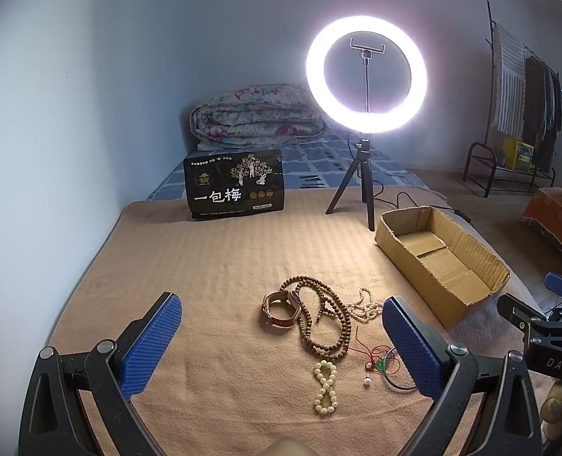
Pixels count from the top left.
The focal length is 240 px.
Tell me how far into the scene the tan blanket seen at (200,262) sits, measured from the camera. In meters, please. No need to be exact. ~0.45m
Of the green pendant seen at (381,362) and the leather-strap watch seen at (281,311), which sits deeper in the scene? The leather-strap watch
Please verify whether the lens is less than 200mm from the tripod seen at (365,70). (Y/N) N
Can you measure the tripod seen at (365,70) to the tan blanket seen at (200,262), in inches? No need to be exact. ~20in
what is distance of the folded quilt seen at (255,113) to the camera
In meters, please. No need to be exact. ~1.12m
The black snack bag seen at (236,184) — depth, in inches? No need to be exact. ~22in
